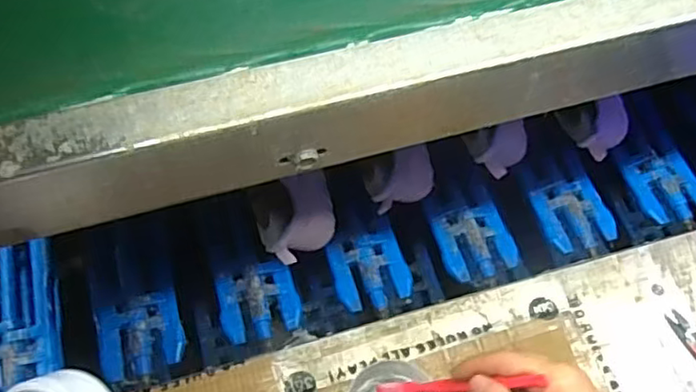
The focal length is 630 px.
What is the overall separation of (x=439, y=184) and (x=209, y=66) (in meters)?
0.467

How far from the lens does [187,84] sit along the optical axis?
1.290 ft

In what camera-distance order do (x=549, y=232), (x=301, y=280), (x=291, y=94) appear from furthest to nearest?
(x=301, y=280), (x=549, y=232), (x=291, y=94)

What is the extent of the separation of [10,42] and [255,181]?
18.0cm

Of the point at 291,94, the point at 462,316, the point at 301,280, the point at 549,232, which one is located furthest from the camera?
the point at 301,280

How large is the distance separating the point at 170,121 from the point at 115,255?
51.1cm

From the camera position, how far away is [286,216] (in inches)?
29.19

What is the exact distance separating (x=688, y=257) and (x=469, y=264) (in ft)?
0.857

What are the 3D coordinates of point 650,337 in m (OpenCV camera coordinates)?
(0.341, 0.160, 0.694)

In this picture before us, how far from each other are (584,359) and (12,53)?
0.607m

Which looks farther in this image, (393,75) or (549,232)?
(549,232)

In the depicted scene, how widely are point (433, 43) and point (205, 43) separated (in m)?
0.148

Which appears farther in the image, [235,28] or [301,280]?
[301,280]

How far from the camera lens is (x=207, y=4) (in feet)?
1.406

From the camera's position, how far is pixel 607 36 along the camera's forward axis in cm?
41.6

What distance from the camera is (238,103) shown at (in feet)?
1.269

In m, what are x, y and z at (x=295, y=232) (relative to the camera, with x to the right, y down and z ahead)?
(-0.061, 0.043, 0.745)

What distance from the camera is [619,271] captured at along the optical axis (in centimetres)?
73.4

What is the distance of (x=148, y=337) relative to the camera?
727 millimetres

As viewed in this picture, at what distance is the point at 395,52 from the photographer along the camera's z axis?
0.406 meters

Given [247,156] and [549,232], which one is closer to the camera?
[247,156]

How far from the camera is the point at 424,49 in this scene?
0.407 meters

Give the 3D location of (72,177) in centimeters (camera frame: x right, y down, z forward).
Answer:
(-16.4, -1.1, 38.1)
